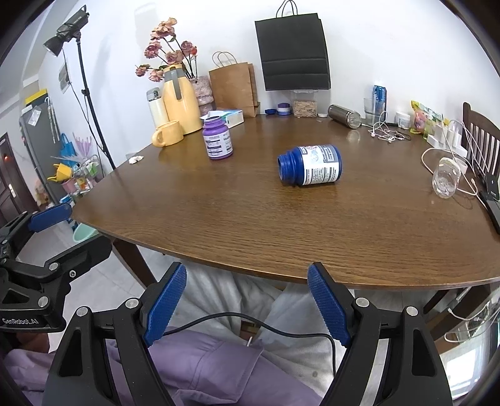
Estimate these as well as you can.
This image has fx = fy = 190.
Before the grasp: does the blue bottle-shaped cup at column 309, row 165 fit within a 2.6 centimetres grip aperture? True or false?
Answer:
false
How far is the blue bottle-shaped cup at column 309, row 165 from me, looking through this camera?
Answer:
26.8 centimetres
